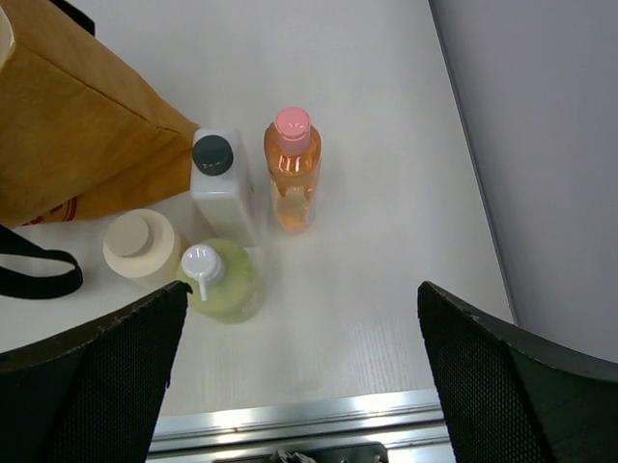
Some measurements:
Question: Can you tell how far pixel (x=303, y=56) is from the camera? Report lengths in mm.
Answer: about 587 millimetres

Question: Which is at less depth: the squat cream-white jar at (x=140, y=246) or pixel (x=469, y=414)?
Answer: pixel (x=469, y=414)

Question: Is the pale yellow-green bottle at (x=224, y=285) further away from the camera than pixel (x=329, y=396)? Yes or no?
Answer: no

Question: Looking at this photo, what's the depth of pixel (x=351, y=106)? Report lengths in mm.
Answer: about 559 millimetres

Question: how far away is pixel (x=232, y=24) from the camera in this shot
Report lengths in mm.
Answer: about 606 millimetres

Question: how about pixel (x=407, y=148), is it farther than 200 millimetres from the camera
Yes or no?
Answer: yes

